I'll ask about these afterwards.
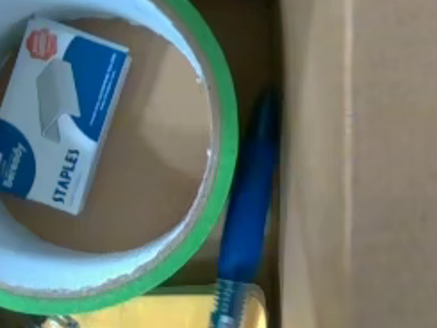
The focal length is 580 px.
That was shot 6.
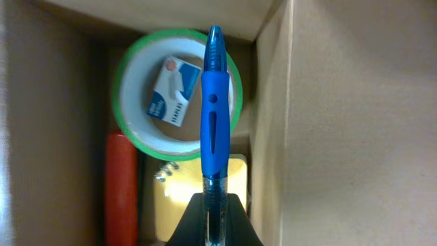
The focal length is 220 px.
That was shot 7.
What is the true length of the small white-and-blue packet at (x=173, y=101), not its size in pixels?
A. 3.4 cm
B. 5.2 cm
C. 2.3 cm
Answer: B
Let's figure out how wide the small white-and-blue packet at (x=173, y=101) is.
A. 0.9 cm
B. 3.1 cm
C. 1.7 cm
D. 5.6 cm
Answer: B
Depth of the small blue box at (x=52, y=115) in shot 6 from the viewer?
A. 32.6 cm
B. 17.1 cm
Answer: B
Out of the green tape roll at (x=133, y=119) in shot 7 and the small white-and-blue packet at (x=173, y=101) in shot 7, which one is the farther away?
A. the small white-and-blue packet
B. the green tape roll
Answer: A
